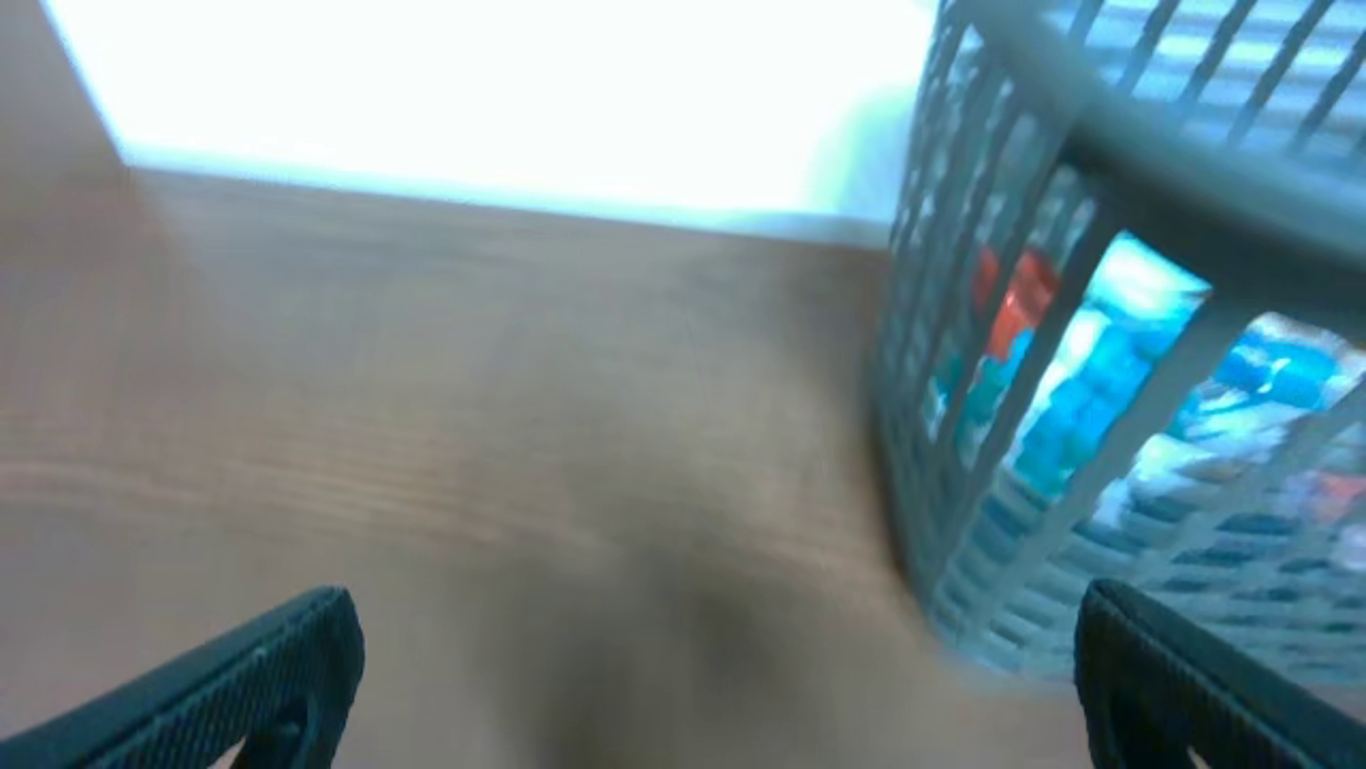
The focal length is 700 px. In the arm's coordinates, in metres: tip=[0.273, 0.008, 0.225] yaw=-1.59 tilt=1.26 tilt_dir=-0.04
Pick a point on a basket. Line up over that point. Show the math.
Basket: pixel (1121, 362)
Going straight down, the gripper lands: below the image
Gap right in the image ≈ 0.120 m
Gap up in the image ≈ 0.094 m
Image right, in the arm's axes = (cos(yaw), sin(yaw)) = (cos(-1.59), sin(-1.59)) = (-0.019, -1.000)
Image up, in the arm's axes = (-sin(yaw), cos(yaw)) = (1.000, -0.019)
Move = gap right × image right + gap up × image up = 0.120 × (-0.019, -1.000) + 0.094 × (1.000, -0.019) = (0.092, -0.122) m
Target = tip + move = (0.273, 0.008) + (0.092, -0.122) = (0.365, -0.114) m
Length of the move = √(0.092² + (-0.122)²) = 0.153 m
Lined up already (within 0.02 m)? 0.153 ≥ 0.02, so no
